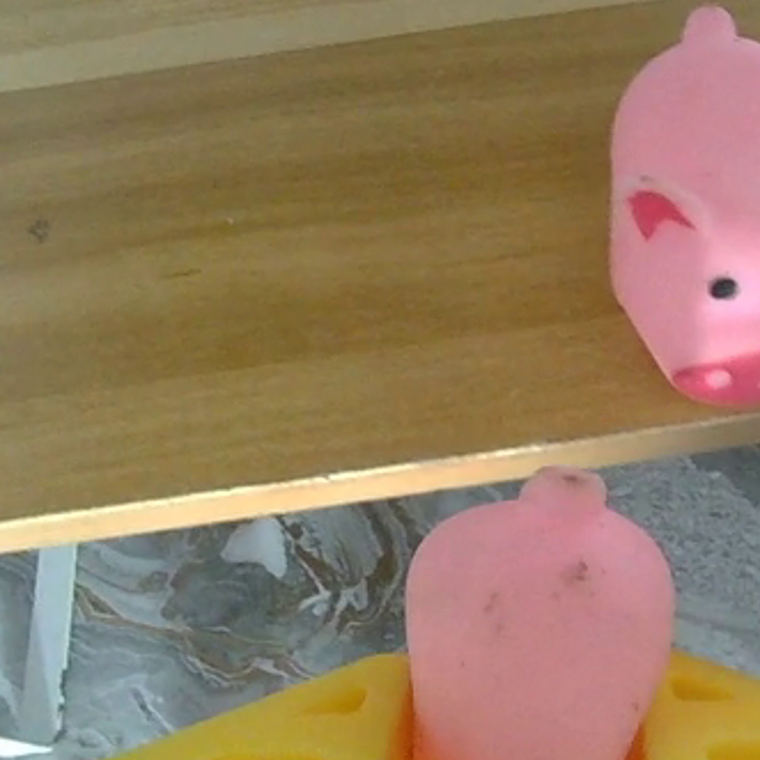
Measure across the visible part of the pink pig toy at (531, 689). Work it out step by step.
True size ~ 2.1 cm
Edges: (411, 681), (652, 698)
Apparent size = sqrt((652 - 411)**2 + (698 - 681)**2) = 242 px
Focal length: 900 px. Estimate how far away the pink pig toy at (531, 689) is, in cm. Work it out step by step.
Distance = focal length * true size / apparent size = 900 * 2.1 / 242 = 7.8 cm
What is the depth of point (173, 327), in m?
0.129
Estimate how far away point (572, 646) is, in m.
0.075
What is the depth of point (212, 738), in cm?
7.2
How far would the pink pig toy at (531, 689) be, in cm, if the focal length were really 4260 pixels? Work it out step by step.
Distance = focal length * true size / apparent size = 4260 * 2.1 / 242 = 37.0 cm
